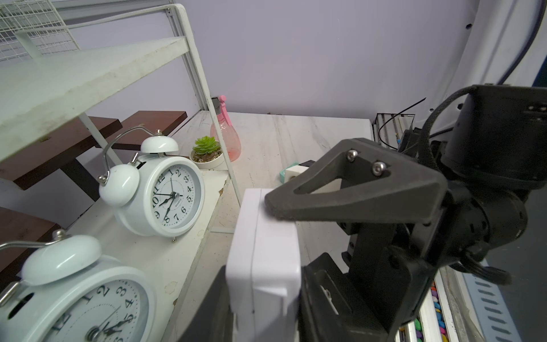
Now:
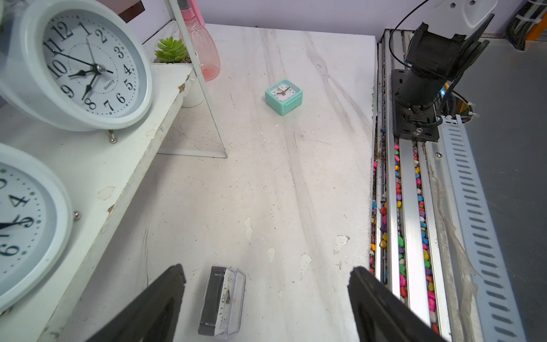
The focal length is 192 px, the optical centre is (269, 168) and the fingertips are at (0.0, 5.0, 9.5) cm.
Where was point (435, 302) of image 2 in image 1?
out of view
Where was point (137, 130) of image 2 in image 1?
[191, 231]
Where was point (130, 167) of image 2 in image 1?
[187, 264]
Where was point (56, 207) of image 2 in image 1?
[148, 306]
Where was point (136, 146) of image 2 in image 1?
[191, 245]
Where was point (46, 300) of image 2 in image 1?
out of view
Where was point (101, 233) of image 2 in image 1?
[168, 324]
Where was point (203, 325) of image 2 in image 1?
out of view
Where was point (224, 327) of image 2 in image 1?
out of view
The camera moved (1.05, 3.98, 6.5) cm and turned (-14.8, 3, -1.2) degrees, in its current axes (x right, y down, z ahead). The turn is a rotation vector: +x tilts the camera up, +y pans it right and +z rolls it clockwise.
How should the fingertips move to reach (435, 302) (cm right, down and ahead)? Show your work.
Match in image 1: out of view, so can't triangulate
Depth ≈ 22.8 cm
Right of the camera ≈ 19.8 cm
Down from the camera ≈ 14.9 cm
Offset = (right, down, depth) - fingertips = (19.8, 14.9, 22.8) - (0.0, 5.0, 9.5) = (19.8, 9.9, 13.3) cm
Between the fingers? no
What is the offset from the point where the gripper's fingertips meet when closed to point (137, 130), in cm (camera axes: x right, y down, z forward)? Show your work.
Match in image 1: (191, 231)
Lens distortion: small, but non-square pixels can throw off triangulation
Depth ≈ 17.4 cm
Right of the camera ≈ -11.9 cm
Down from the camera ≈ -3.2 cm
Offset = (right, down, depth) - fingertips = (-11.9, -3.2, 17.4) - (0.0, 5.0, 9.5) = (-11.9, -8.2, 7.9) cm
Between the fingers? no
